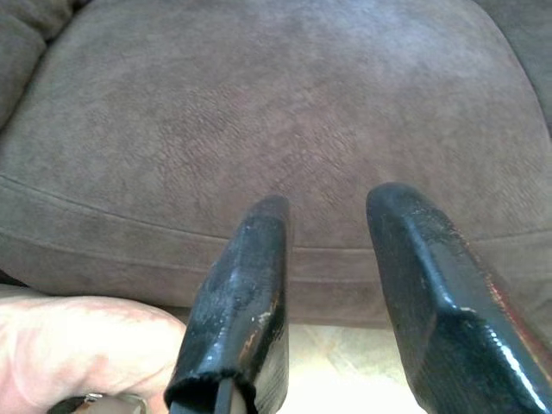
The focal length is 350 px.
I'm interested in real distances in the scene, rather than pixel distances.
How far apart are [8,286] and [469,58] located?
0.511 m

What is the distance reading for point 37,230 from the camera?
0.261 meters

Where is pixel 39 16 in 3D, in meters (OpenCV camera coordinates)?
(-0.189, -0.144, 0.276)

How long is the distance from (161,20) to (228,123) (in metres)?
0.134

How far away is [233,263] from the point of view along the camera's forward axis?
0.062 m

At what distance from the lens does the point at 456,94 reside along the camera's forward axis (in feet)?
1.063

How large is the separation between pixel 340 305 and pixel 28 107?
328 millimetres

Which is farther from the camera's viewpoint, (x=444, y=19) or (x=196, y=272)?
(x=444, y=19)

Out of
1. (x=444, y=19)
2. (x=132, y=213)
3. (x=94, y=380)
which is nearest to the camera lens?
(x=132, y=213)

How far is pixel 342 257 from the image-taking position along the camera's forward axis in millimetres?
299

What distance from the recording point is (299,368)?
598 millimetres

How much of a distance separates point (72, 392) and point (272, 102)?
0.302 m

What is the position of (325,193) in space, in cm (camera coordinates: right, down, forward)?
(4.0, -0.4, 27.9)

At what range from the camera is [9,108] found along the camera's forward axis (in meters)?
0.249

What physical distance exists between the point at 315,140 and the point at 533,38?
13.97 inches

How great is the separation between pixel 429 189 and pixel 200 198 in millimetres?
190

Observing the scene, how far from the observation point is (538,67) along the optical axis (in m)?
0.393

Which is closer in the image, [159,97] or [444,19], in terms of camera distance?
[159,97]

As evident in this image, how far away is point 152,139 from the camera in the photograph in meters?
0.265

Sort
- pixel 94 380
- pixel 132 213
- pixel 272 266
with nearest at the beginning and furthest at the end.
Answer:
pixel 272 266
pixel 132 213
pixel 94 380

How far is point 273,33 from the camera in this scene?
0.323m

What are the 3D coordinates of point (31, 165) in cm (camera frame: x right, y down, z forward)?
(-17.9, -2.4, 25.2)
